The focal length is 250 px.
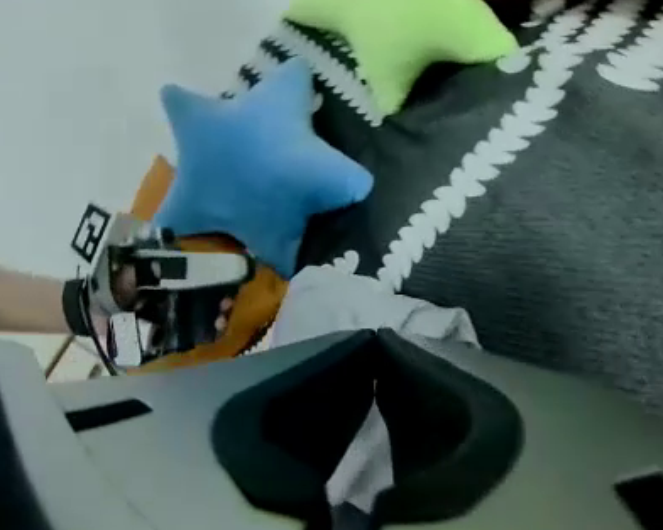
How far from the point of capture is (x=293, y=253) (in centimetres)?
42.9

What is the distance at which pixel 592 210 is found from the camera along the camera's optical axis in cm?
10.1

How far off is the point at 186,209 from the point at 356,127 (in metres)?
0.316

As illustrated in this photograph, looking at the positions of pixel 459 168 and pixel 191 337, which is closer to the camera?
pixel 459 168

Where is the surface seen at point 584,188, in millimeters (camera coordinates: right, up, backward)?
(155, 38, -107)

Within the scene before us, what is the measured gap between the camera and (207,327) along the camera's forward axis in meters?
0.256

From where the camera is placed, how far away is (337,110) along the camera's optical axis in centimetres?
40.2

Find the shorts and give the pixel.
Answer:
(361, 307)

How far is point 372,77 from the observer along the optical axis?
0.319 meters

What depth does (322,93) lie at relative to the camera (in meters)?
0.387

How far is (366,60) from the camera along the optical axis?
297 millimetres

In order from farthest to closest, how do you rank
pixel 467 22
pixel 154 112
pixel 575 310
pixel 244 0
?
pixel 154 112
pixel 244 0
pixel 467 22
pixel 575 310

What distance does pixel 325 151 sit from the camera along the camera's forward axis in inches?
13.79

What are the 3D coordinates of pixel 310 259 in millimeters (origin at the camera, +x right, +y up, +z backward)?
(-33, 7, -402)

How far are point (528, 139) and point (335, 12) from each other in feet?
1.067

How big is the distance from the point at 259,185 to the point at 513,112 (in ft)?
1.034

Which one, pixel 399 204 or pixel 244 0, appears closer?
pixel 399 204

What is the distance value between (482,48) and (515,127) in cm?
16.3
